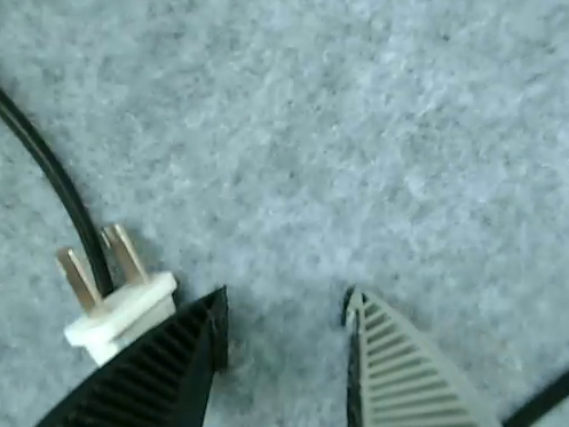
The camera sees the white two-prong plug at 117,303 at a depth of 11.9cm.
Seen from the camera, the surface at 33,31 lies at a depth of 10.6cm.
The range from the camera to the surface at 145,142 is 11.5cm.
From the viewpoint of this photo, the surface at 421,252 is 12.4cm away.
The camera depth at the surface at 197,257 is 12.5cm.
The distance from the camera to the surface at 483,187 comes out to 11.8cm.
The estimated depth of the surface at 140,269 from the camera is 12.2cm.
